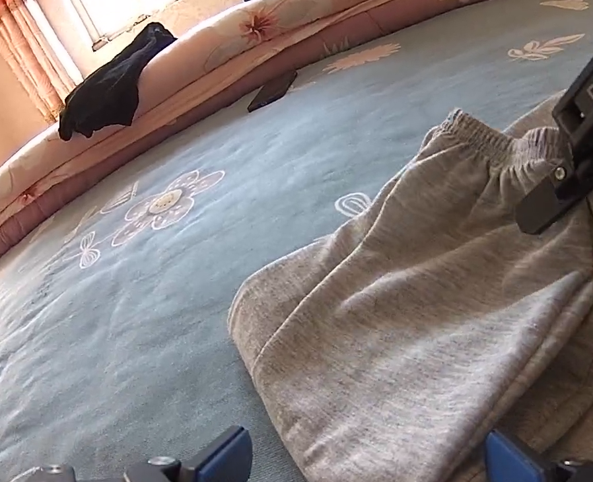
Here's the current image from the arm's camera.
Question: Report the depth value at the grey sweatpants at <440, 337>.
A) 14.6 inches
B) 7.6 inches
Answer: B

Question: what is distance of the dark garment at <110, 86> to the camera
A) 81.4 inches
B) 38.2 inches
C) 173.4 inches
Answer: B

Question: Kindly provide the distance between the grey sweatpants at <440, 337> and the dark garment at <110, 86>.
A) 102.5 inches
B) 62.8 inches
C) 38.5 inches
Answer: C

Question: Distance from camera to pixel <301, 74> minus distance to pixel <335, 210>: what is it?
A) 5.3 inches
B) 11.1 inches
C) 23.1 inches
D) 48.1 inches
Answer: C

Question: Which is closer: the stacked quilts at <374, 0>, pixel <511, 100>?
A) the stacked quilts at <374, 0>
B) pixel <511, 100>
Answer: B

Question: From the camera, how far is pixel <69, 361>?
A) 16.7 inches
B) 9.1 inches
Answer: A

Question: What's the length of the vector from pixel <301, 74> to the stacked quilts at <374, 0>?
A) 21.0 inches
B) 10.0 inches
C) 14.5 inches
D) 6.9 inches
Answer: B

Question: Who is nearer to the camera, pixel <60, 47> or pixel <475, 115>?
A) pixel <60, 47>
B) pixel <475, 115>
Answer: B

